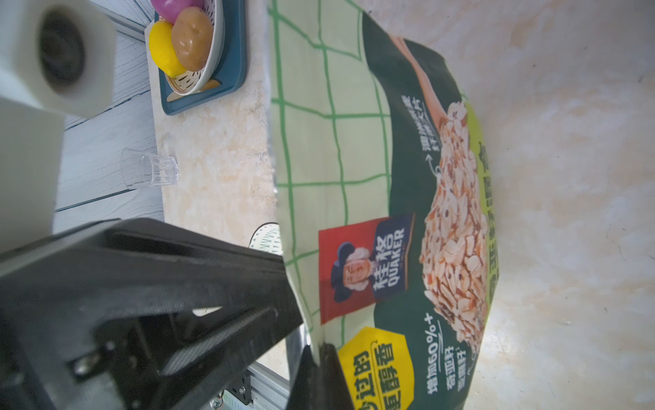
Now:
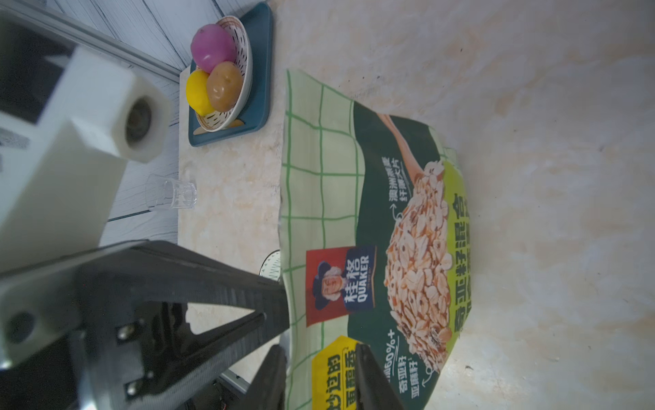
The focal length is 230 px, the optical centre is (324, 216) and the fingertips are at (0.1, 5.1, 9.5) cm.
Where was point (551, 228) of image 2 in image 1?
[572, 181]
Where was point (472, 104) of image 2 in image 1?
[483, 36]
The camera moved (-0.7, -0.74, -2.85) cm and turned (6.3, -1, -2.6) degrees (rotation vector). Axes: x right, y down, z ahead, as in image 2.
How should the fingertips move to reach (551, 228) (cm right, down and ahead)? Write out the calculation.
Match in image 1: (572, 181)
Lens distortion: small
Corrected for the turn = (572, 181) rotated by (-6.3, 1, 2.6) degrees = (580, 218)
Disparity in x = 580 − 551 = 29 px
Pixels from centre = 580 − 324 = 256 px
Depth = (focal length × move right − pixels from centre × move ahead) ÷ disparity = (230 × (-0.7) − 256 × (-2.85)) ÷ 29 = (-161 − (-729.6)) ÷ 29 = 568.6 ÷ 29 = 19.6 cm
Right of the camera ≈ 19.5 cm
Down from the camera ≈ 1.0 cm
Offset = (right, down, depth) − fingertips = (19.5, 1.0, 19.6) − (0.1, 5.1, 9.5) = (19.4, -4.1, 10.1) cm
Would the fingertips close on that exact spot? no
